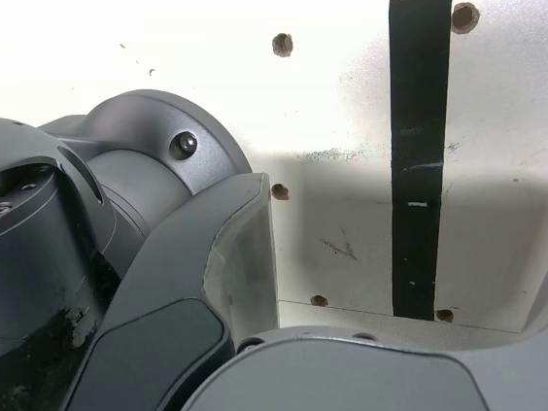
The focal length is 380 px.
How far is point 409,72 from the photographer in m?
0.14

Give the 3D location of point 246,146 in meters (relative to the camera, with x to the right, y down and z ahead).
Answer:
(-0.013, -0.028, 0.180)

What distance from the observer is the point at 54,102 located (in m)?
0.20

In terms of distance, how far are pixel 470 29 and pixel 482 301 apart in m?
0.12

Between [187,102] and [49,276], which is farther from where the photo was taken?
[187,102]

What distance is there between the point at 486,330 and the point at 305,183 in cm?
11.6

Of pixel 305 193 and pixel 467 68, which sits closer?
pixel 467 68

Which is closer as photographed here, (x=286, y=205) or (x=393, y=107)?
(x=393, y=107)

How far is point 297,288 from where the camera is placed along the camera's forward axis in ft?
0.70

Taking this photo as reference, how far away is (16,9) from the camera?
0.604 feet

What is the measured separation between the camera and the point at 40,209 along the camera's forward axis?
0.10 metres

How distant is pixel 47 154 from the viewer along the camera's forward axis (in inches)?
4.18

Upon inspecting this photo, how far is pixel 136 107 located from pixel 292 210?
8.9 cm

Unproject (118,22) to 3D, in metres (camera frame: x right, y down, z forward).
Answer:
(-0.070, -0.083, 0.170)

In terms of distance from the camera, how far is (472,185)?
0.508 feet

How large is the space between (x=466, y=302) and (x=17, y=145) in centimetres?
19.5

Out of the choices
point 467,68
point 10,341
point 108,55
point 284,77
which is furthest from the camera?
point 108,55

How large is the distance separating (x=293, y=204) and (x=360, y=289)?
2.31 inches

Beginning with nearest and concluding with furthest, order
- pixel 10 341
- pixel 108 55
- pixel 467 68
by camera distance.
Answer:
pixel 10 341 → pixel 467 68 → pixel 108 55

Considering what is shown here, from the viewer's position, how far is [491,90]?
13.6 cm

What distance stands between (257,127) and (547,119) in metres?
0.11

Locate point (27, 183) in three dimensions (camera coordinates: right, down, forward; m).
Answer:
(-0.068, -0.006, 0.102)

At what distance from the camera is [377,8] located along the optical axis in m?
0.14
